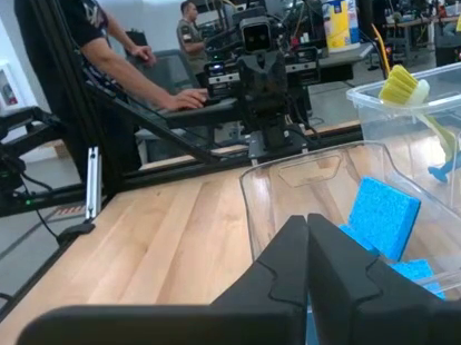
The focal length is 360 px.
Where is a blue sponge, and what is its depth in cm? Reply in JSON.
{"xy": [383, 214], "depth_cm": 36.9}
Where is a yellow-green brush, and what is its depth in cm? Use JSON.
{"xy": [405, 91], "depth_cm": 37.6}
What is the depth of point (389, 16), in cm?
569.5
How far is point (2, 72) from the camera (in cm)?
468.4
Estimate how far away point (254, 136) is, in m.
0.837
